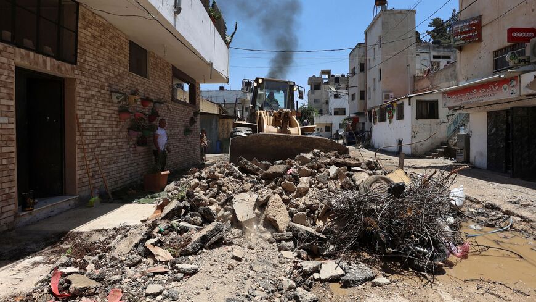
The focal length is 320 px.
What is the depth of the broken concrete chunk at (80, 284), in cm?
291.6
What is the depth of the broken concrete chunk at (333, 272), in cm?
337.3
